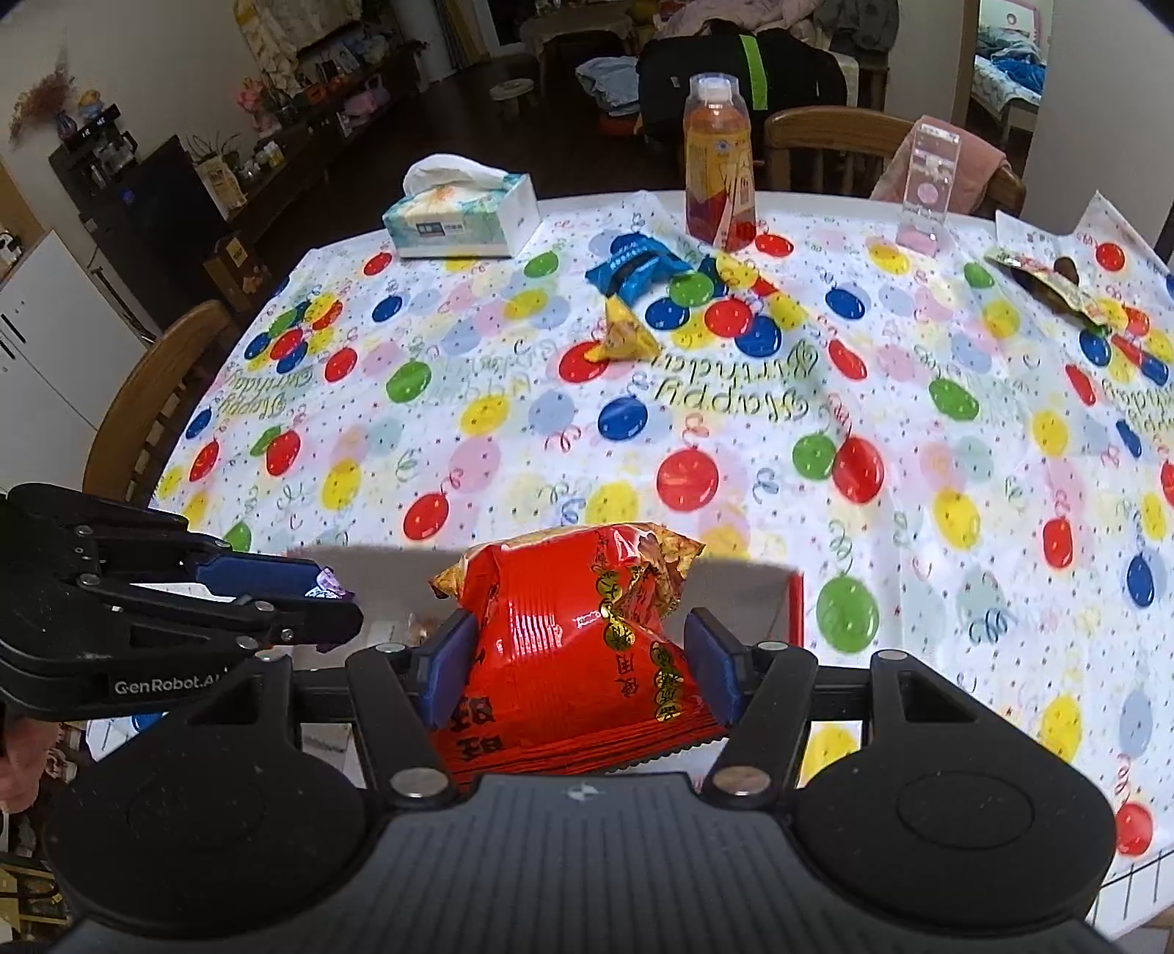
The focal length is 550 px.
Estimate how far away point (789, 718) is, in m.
0.069
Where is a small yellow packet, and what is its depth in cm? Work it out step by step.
Position in the image: (625, 343)
Edge pixels: (607, 330), (660, 351)
Size in pixels = sqrt((660 - 607)^2 + (351 - 330)^2) = 57 px
Actual size: about 4.7 cm
Distance = focal length * actual size / size in pixels = 550 * 4.7 / 57 = 45.4 cm
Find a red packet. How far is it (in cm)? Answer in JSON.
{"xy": [577, 680], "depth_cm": 11.8}
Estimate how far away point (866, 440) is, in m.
0.351
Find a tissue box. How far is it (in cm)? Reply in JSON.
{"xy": [454, 220], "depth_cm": 52.9}
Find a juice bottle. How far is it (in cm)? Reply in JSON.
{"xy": [719, 160], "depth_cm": 42.1}
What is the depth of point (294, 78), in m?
2.283
